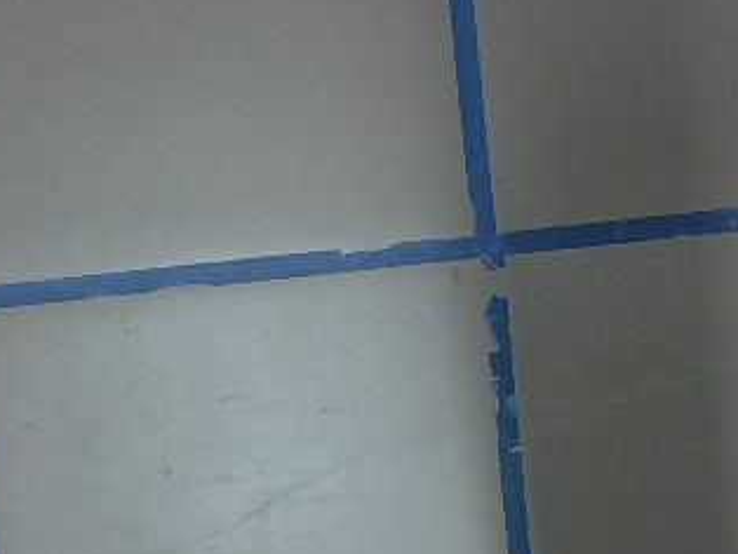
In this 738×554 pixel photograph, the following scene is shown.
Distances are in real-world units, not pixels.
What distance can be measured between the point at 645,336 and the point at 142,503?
0.766 ft

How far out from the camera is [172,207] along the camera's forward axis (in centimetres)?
46.8

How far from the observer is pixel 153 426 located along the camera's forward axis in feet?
1.580

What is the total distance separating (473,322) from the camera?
467 millimetres

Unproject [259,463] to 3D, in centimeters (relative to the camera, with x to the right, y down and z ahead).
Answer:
(-4.8, 8.3, 48.1)

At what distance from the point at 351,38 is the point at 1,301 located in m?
0.188

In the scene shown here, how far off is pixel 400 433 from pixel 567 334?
0.085 meters

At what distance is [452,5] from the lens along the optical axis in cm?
44.9

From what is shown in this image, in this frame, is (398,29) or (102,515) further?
(102,515)

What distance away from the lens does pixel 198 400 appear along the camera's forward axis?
47.9 centimetres

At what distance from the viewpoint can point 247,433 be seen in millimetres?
479

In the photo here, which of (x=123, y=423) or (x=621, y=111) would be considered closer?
(x=621, y=111)

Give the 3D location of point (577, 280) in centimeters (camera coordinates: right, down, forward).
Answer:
(8.9, 0.2, 46.1)

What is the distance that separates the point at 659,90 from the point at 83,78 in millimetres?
238

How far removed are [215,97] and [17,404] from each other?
16.0 centimetres

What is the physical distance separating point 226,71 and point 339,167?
0.061 meters

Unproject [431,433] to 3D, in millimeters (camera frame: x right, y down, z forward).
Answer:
(27, 69, 474)

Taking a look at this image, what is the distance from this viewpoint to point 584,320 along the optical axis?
46.4 cm

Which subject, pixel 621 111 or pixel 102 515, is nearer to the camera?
pixel 621 111

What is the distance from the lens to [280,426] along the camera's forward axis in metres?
0.478

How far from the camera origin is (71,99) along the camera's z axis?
1.523 ft
